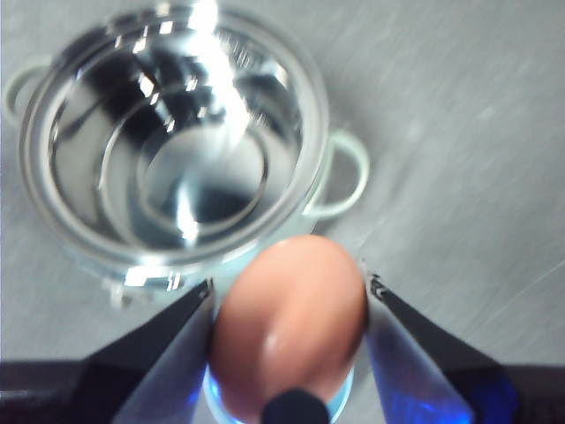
- What is the true 3D distance from the brown egg at <287, 332> to pixel <368, 361> in centimeters?
- 30.2 cm.
- What is the true 3D distance from pixel <114, 80> to pixel <344, 192> in centimeters?
- 24.6 cm.
- What is the true 3D distance from pixel <86, 119> to pixel <260, 88> in centimeters?
- 15.5 cm.
- What is the true 3D distance from pixel <3, 238> to pixel <115, 95> in centimeters?
- 20.7 cm.
